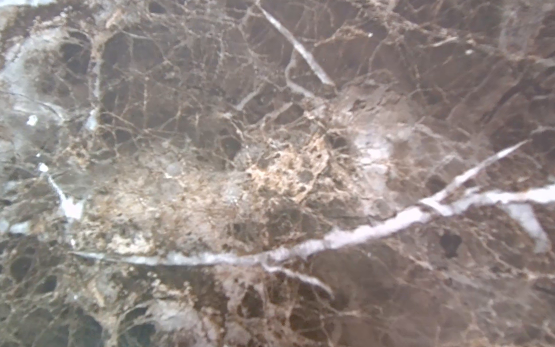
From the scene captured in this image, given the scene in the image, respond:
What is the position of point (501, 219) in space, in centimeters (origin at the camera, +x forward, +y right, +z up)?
(10.7, 8.3, -1.6)

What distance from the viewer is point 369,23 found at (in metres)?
0.128

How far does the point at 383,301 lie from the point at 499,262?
4.4 centimetres

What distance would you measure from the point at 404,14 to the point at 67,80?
0.142 m

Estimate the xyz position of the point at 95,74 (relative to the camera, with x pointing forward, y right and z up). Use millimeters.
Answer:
(126, -74, 37)

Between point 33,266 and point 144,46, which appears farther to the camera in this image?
point 144,46

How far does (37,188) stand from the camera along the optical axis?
11.5cm

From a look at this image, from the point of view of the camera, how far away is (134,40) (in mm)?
129

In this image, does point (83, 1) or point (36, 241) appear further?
point (83, 1)

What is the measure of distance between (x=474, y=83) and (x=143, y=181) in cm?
13.5

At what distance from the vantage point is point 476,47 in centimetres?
12.4

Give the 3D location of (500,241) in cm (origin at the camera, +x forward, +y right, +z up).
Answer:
(10.5, 8.2, -2.3)

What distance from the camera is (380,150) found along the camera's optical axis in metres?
0.115

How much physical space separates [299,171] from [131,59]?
8.2 centimetres

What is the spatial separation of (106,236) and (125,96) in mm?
52

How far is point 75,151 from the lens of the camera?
4.65 inches

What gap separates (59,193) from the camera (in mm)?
114

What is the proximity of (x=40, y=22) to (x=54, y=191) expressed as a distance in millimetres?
70

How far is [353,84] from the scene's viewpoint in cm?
12.2

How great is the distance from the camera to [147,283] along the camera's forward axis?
0.105 m

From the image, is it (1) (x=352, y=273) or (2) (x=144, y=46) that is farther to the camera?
(2) (x=144, y=46)
